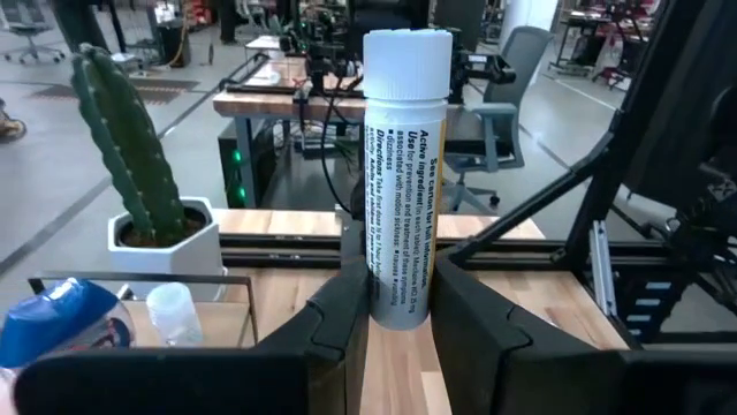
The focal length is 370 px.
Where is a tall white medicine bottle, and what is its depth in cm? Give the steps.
Position in the image: (405, 173)
Endpoints: (407, 29), (407, 329)
Size in the image = 329 - 29 = 300 px
Physical size ≈ 7.4 cm
Distance = focal length · physical size / size in the image = 370 · 7.4 / 300 = 9.1 cm
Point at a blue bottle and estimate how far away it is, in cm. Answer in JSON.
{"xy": [58, 329], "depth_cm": 24.4}
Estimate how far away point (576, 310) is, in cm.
59.9
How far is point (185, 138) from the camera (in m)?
3.234
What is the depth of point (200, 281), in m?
0.456
